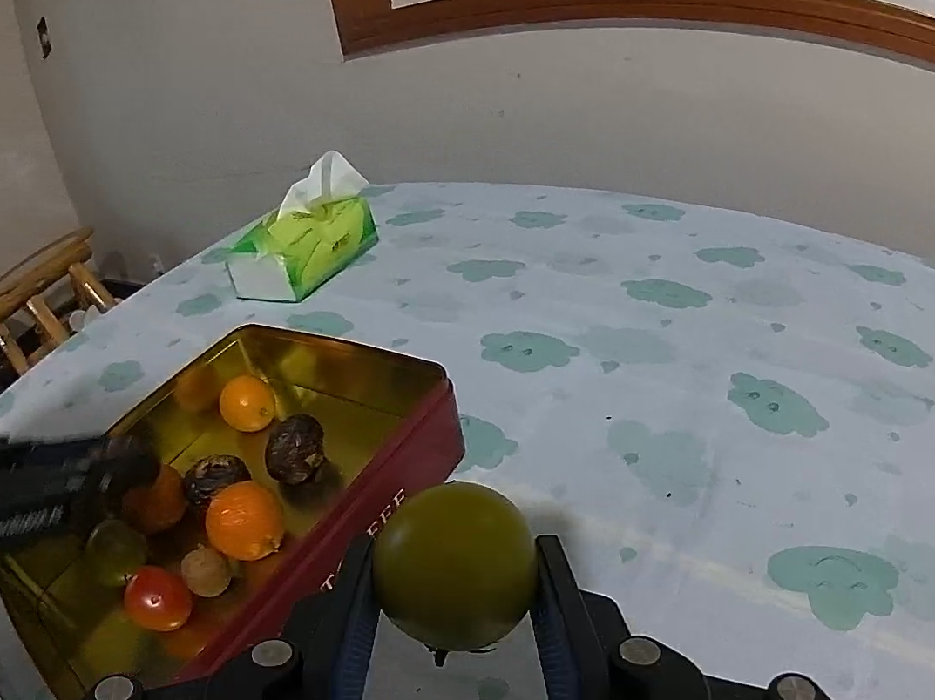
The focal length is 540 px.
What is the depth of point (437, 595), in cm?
9.7
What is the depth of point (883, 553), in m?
0.19
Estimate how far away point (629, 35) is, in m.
0.60
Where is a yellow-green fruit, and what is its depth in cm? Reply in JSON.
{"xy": [454, 555], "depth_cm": 9.8}
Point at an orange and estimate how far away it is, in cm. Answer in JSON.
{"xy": [246, 512], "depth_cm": 23.3}
